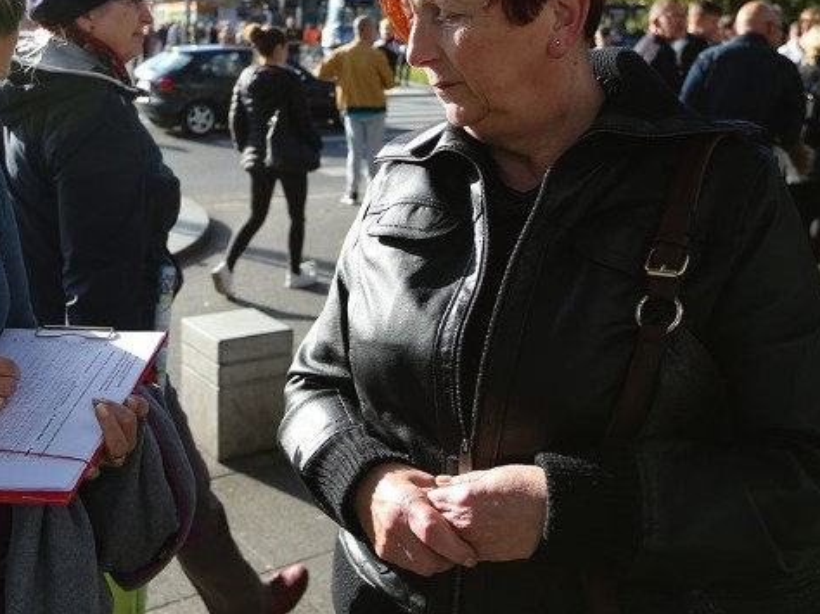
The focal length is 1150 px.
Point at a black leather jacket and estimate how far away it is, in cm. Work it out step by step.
Pixel: (566, 377)
Edges: (327, 512), (810, 253)
Span in pixels = √((810 - 327)² + (512 - 253)²) = 548 px
Real span ≈ 52.3 cm
Depth = focal length × real span / span in pixels = 1150 × 52.3 / 548 = 109.8 cm
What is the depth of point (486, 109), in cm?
119.9
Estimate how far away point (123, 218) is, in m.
1.92
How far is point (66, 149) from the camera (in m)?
1.89
